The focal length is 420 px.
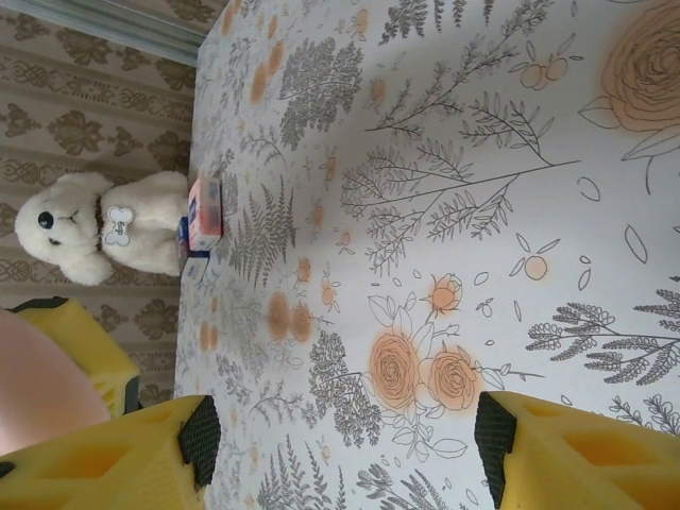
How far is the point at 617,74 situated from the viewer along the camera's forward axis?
0.139 metres

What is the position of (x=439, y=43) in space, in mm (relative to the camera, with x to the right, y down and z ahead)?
(49, -108, 210)

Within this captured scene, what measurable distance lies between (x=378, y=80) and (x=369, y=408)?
0.195 meters

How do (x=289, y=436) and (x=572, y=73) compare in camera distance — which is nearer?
(x=572, y=73)

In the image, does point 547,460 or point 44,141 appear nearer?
point 547,460

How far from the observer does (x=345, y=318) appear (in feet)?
0.863

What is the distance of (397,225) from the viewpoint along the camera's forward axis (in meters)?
0.228

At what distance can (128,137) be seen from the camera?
662mm

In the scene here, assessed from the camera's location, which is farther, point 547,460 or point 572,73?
point 572,73

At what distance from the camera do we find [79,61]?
2.050ft

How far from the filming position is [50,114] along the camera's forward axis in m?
0.605

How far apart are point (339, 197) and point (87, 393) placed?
20.5 centimetres

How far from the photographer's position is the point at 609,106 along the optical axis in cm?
14.1

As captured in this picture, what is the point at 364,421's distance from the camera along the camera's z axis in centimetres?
24.0

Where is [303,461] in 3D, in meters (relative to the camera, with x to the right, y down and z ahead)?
(-0.028, 0.148, 0.296)

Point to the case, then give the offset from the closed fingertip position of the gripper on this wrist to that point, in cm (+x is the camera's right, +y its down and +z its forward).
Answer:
(36, 388), offset (-6.6, -0.8, -0.7)

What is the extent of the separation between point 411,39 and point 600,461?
0.726 ft

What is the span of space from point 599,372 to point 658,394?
0.055 ft
